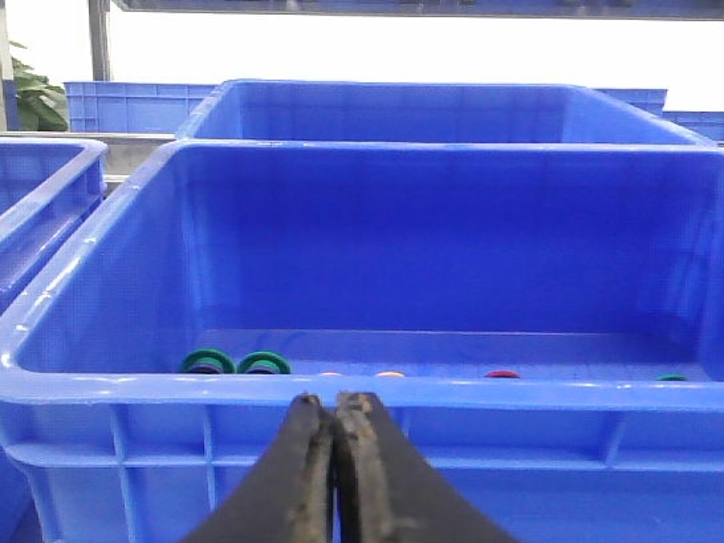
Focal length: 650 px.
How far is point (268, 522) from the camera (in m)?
0.074
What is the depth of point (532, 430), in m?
0.216
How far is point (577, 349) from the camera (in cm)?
52.8
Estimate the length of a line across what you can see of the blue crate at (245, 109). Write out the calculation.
True span ≈ 42.2 cm
Edges: (197, 110), (651, 116)
Span in pixels = √((651 − 197)² + (116 − 110)²) = 454 px
